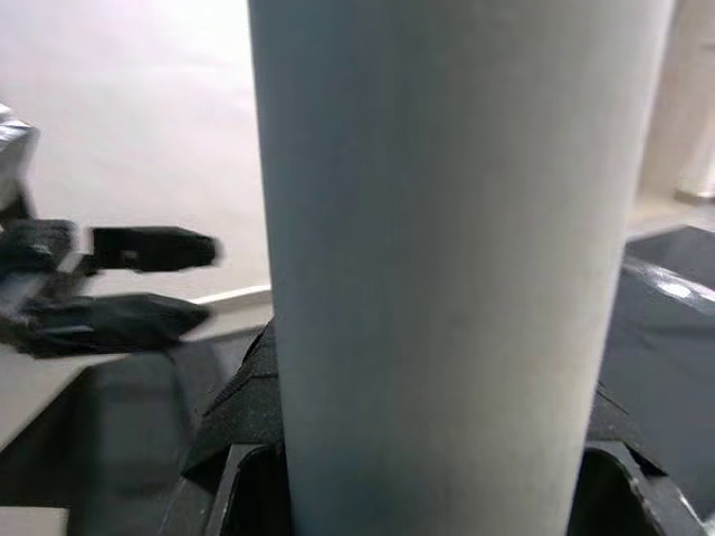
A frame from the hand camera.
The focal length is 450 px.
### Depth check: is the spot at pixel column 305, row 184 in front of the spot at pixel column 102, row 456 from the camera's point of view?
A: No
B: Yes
B: Yes

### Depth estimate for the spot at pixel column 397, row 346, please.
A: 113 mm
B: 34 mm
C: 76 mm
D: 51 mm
D: 51 mm

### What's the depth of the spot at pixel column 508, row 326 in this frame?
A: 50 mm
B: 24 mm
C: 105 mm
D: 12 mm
A: 50 mm

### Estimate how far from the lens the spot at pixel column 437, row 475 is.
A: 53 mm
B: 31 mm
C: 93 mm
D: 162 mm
A: 53 mm

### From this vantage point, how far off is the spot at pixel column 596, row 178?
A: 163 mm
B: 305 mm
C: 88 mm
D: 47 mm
D: 47 mm

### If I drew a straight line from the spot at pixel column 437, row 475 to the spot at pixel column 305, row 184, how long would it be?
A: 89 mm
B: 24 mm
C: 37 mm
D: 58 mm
C: 37 mm

